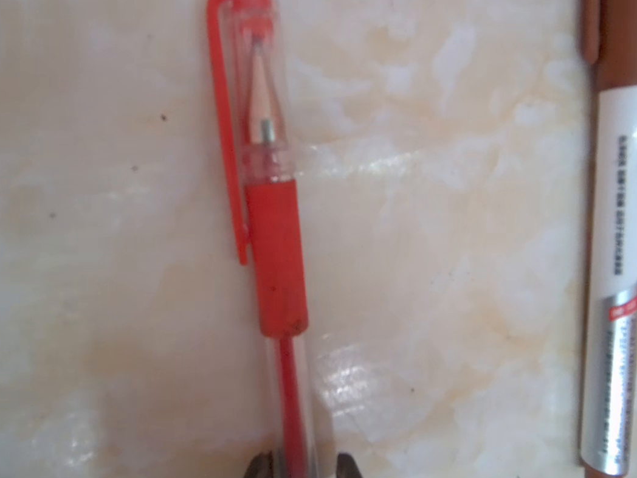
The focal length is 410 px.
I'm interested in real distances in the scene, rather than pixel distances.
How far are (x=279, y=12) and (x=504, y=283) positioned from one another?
79 millimetres

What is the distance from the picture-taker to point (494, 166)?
3.89 inches

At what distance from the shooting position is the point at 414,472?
0.356ft

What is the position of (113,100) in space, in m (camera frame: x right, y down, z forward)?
(-0.039, -0.024, 0.076)

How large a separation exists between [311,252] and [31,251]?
5.6cm

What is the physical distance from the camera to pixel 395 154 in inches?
3.62

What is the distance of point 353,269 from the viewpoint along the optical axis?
0.309 feet

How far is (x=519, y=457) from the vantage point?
117 millimetres

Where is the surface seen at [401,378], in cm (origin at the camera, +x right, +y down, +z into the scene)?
(2.0, 3.2, 10.2)

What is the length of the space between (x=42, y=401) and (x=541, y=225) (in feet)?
0.39

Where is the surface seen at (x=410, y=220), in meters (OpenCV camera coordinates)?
(0.021, -0.004, 0.096)

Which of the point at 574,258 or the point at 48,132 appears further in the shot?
the point at 574,258

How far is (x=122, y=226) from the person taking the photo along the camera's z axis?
80 millimetres

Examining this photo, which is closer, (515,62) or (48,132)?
(48,132)

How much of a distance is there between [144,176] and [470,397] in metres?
0.09

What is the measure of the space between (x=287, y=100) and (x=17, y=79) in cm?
4.9

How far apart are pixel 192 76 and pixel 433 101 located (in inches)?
2.05

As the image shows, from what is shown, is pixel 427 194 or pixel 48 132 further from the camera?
pixel 427 194

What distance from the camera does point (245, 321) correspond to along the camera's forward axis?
9.0 cm

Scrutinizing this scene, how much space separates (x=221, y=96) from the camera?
0.259ft

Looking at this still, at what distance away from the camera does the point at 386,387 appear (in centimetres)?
10.2
